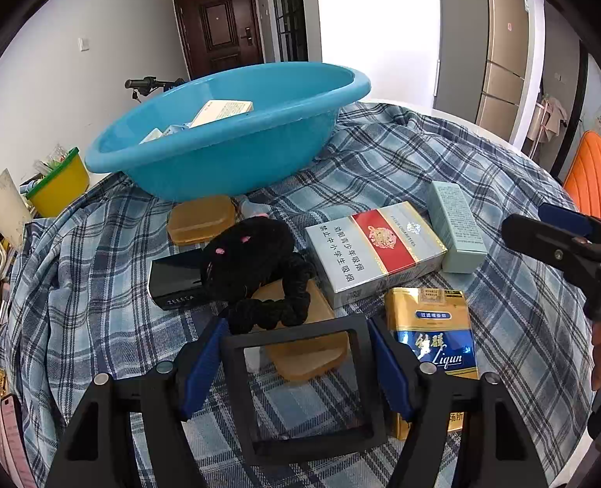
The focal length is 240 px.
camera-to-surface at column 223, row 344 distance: 9.8 cm
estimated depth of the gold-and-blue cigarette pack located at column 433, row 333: 11.3 cm
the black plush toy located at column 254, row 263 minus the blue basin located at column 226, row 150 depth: -2.4 cm
